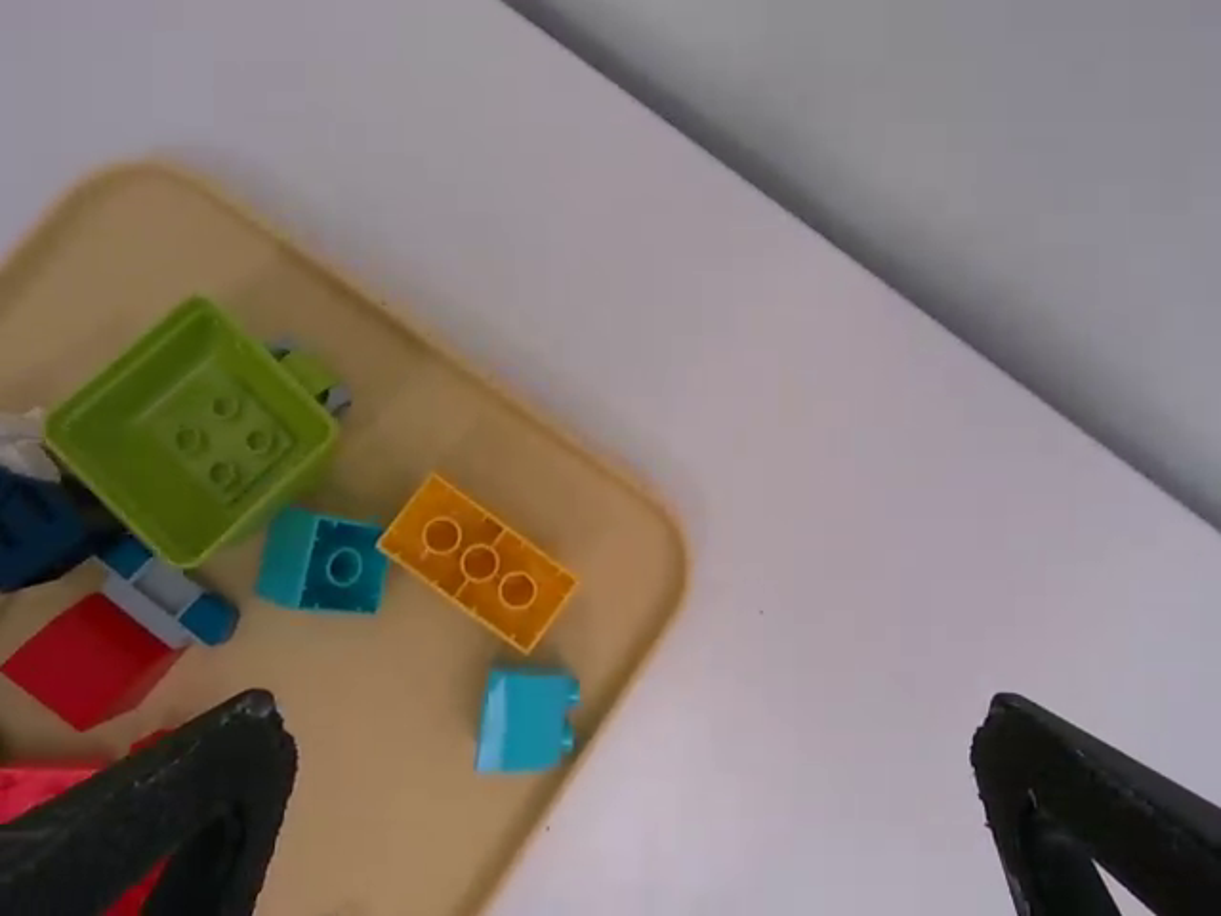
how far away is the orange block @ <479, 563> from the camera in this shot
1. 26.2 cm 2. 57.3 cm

1.

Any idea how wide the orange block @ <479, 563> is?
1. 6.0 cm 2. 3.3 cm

2.

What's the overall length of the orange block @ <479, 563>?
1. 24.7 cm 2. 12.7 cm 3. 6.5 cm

3.

